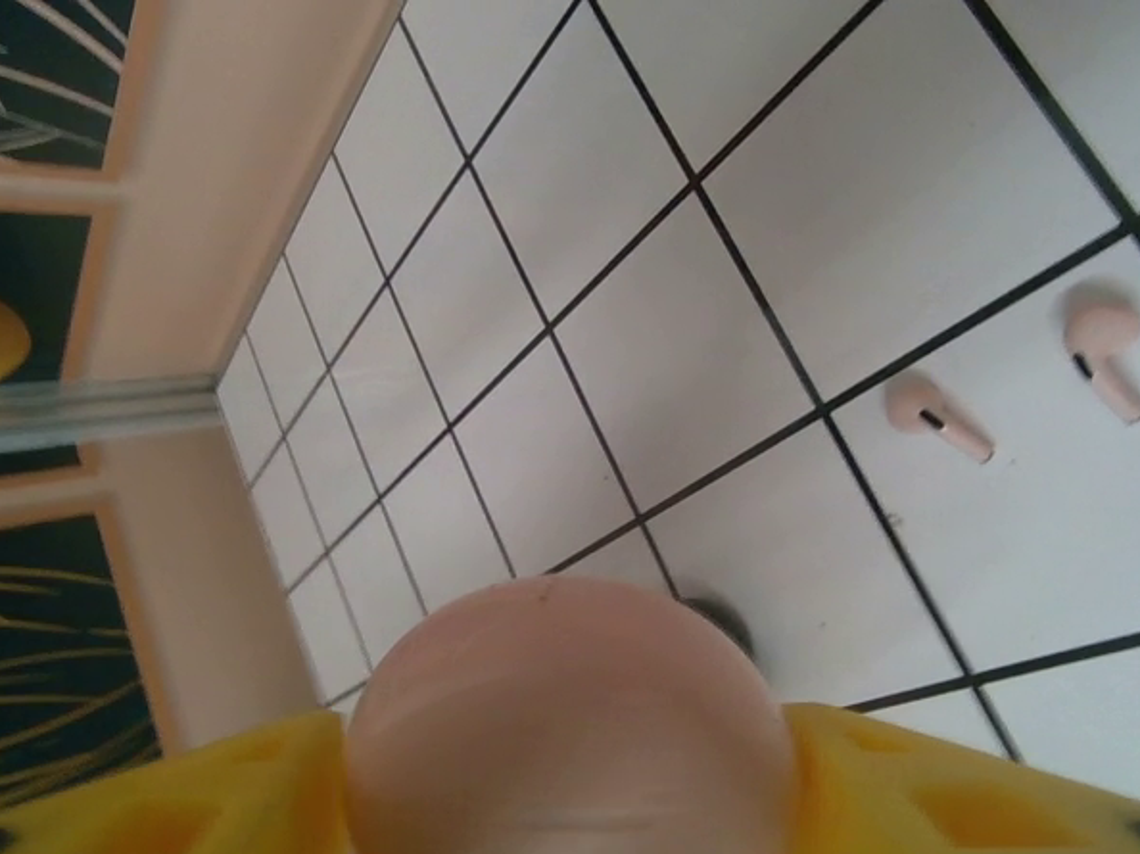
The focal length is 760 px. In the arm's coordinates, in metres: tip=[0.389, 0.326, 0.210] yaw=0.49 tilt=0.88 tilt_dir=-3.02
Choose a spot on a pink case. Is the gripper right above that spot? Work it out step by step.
Pink case: at (567, 749)
Spot straight below the gripper: (563, 748)
Offset right in the image ≈ 0.010 m
Offset up in the image ≈ 0.008 m
Image right, in the arm's axes = (cos(yaw), sin(yaw)) = (cos(0.49), sin(0.49)) = (0.882, 0.471)
Image up, in the arm's axes = (-sin(yaw), cos(yaw)) = (-0.471, 0.882)
Move = offset right * image right + offset up * image up = 0.010 * (0.882, 0.471) + 0.008 * (-0.471, 0.882) = (0.005, 0.012) m
Target = tip + move = (0.389, 0.326) + (0.005, 0.012) = (0.394, 0.338) m
Length of the move = sqrt(0.005^2 + 0.012^2) = 0.013 m
Lined up (within 0.02 m)? 0.013 < 0.02, so yes
